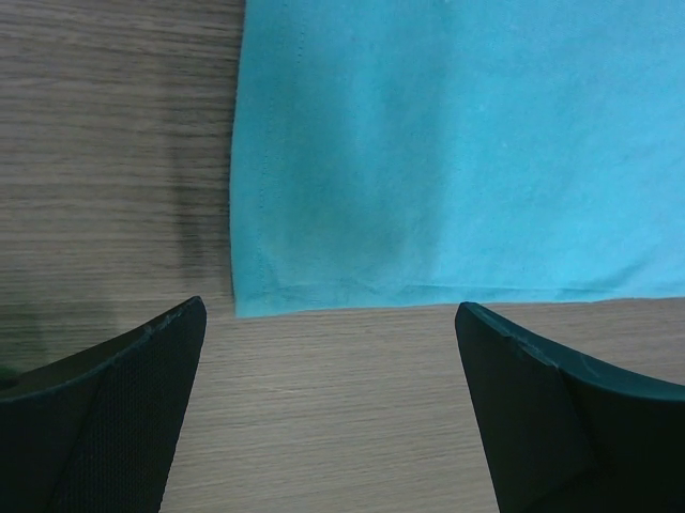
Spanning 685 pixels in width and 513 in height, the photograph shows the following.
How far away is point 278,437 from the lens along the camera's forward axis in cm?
20.9

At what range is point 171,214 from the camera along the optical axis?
0.149 meters

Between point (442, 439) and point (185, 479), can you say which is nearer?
point (185, 479)

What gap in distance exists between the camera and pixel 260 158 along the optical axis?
14.7 centimetres

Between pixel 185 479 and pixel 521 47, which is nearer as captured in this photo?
pixel 521 47

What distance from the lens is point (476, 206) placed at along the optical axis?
0.570 ft

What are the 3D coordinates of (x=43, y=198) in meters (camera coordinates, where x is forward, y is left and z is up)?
(0.137, 0.099, 0.020)

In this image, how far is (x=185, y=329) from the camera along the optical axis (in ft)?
0.429

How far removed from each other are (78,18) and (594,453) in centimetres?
16.4

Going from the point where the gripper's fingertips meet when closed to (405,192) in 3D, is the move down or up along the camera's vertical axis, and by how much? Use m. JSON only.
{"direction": "up", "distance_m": 0.044}

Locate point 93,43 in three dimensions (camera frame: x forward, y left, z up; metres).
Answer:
(0.122, 0.073, 0.063)

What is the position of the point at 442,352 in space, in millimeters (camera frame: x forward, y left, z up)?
(207, -49, -46)

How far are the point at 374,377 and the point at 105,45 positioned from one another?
169 mm

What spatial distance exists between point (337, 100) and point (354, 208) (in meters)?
0.040

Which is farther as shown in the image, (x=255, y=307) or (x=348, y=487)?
(x=348, y=487)

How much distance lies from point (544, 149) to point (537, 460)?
0.123m

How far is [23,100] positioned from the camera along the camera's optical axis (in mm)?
124

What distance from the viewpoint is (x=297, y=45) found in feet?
0.437

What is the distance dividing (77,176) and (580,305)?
228 millimetres

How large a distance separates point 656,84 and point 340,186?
13.4 cm

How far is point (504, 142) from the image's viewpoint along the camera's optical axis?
16.4cm

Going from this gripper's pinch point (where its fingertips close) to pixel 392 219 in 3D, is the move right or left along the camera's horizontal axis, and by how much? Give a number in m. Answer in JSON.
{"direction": "right", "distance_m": 0.023}

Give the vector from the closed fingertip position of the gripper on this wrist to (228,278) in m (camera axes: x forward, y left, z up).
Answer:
(0.015, 0.042, 0.011)

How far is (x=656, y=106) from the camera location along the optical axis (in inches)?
6.72

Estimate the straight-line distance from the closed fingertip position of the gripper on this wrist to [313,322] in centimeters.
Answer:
3.6

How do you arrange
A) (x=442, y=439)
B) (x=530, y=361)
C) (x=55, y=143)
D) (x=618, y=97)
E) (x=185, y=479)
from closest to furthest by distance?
(x=530, y=361) < (x=55, y=143) < (x=618, y=97) < (x=185, y=479) < (x=442, y=439)

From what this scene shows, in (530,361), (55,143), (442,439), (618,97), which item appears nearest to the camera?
(530,361)
